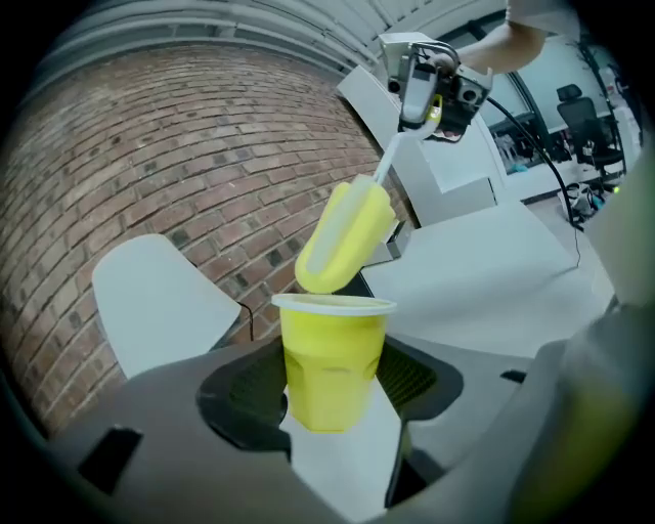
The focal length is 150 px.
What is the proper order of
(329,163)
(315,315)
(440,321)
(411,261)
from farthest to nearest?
(329,163) → (411,261) → (440,321) → (315,315)

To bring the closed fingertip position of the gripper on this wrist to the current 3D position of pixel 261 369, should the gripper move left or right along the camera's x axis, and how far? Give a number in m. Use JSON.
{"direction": "left", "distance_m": 0.036}

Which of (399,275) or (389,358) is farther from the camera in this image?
(399,275)

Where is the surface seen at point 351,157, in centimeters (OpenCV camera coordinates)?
(13.3, -60.5, 80.8)

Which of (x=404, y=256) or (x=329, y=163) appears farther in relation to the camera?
(x=329, y=163)

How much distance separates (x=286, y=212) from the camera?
0.483 m

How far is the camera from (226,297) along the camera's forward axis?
8.54 inches

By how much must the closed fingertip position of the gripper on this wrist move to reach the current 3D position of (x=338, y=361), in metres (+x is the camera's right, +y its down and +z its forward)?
(-0.004, -0.009, -0.050)

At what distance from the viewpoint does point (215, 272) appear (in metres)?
0.327

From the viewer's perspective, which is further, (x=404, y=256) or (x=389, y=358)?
(x=404, y=256)

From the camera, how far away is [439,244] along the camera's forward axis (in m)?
0.442

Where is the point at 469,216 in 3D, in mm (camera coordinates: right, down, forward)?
(542, -169, 466)

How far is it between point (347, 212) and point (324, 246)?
2.5 centimetres

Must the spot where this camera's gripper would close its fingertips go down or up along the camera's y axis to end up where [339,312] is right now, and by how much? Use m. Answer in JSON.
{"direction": "up", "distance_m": 0.033}

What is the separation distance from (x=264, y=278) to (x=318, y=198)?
14.62 inches

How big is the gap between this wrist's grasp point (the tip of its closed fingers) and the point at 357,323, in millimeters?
58

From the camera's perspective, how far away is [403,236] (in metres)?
0.565

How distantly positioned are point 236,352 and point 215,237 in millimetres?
389

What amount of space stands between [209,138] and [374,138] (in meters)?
1.291

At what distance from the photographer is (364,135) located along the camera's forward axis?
1.016m

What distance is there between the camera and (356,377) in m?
0.063

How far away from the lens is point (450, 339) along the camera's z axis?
190mm

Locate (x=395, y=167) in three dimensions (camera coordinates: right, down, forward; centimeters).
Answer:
(49.9, -69.6, 100.9)

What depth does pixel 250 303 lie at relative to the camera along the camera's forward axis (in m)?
0.367

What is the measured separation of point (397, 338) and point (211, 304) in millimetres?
212

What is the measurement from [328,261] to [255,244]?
376 millimetres

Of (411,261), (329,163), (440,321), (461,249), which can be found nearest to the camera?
(440,321)
